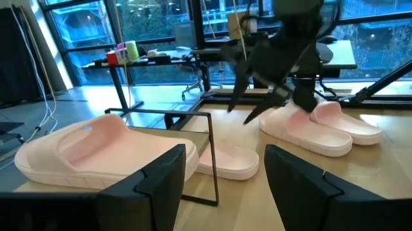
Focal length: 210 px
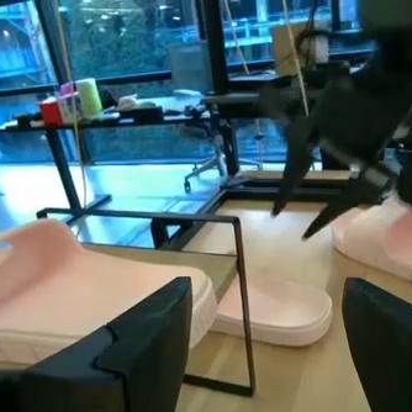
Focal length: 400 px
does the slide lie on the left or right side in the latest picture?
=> left
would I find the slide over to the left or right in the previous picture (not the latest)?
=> left
